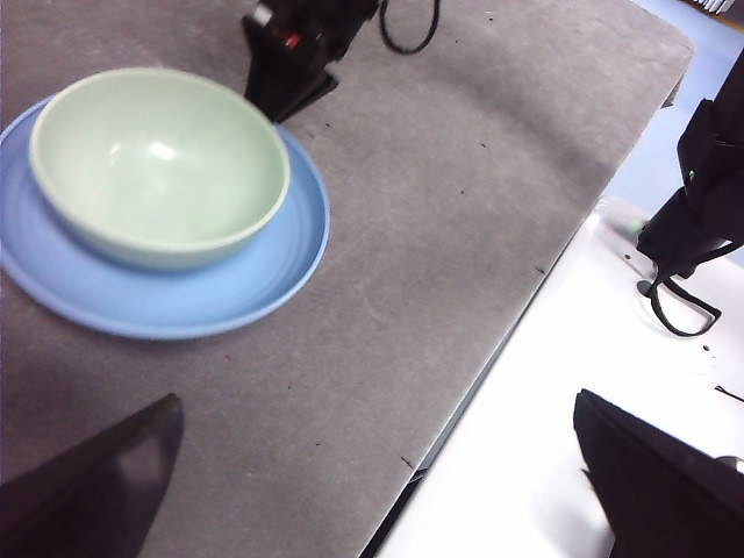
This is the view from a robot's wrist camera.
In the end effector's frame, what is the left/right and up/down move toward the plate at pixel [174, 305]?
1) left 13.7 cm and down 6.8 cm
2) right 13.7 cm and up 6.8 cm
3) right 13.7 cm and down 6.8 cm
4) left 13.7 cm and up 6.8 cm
1
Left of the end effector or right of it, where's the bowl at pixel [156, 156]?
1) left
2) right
1
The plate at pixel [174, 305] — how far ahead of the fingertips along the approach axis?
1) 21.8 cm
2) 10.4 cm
1
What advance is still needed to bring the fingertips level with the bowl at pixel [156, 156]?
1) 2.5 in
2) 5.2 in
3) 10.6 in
3
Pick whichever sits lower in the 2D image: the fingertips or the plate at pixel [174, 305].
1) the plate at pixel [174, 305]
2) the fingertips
2
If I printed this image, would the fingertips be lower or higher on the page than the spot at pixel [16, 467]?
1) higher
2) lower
1
